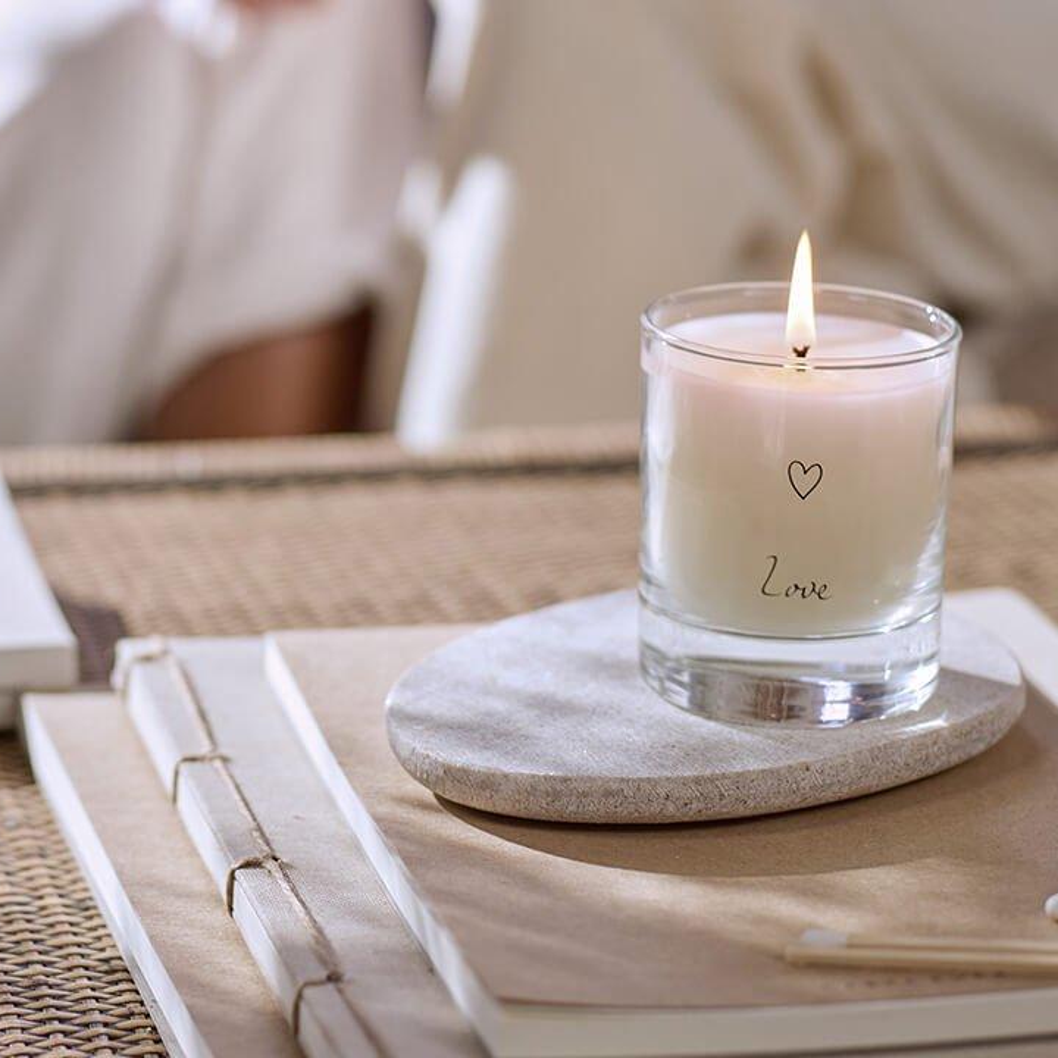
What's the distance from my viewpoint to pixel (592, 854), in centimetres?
72.3 cm
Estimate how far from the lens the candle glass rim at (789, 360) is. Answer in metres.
0.736 m
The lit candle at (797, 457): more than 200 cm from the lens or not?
Nope
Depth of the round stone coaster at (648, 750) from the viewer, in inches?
29.3 in
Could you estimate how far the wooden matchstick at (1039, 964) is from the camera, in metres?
0.666 m
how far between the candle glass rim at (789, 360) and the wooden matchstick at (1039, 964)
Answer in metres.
0.157 m
